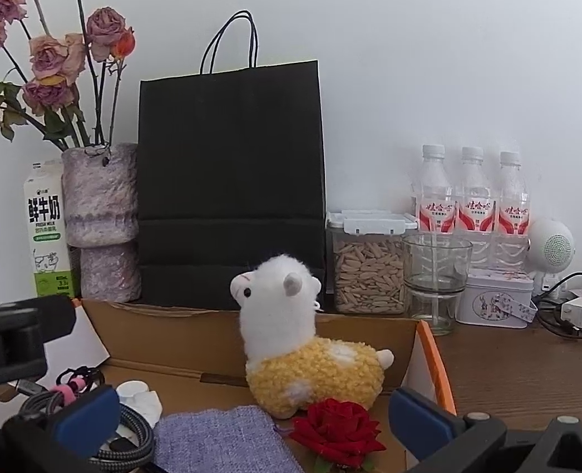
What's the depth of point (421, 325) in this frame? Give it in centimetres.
30.7 centimetres
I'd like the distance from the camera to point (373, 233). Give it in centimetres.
51.5 centimetres
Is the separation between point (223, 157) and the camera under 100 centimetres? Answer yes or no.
Yes
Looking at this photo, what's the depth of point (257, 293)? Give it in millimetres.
291 millimetres
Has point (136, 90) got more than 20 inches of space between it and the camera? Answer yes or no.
Yes
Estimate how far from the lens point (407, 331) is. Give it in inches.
12.6 inches
